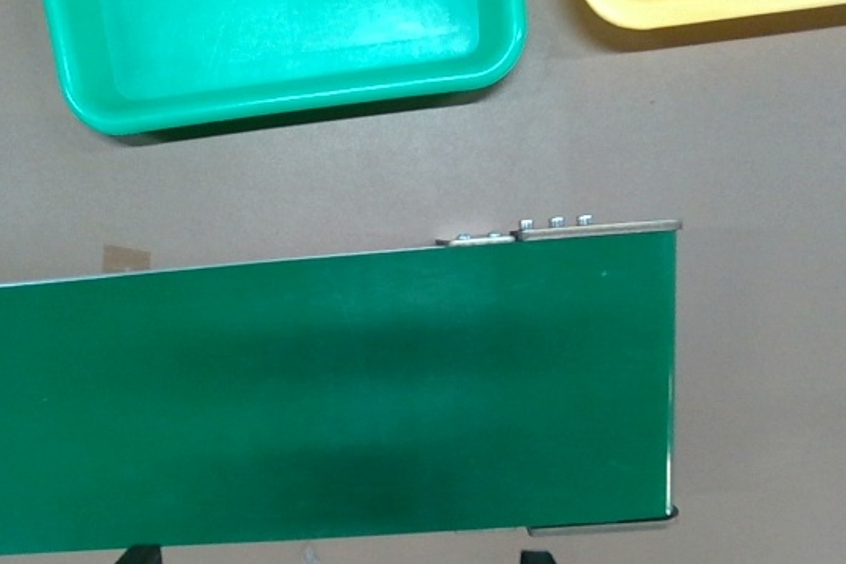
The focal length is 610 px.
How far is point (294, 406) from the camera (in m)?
0.312
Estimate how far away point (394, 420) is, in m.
0.312
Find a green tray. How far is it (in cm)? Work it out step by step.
Position in the image: (185, 43)
Endpoints: (55, 49), (520, 49)
Span in pixels = 520 − 55 = 465 px
Real span ≈ 24.9 cm
Depth = focal length × real span / span in pixels = 610 × 24.9 / 465 = 32.7 cm
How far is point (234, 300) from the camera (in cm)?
30.3
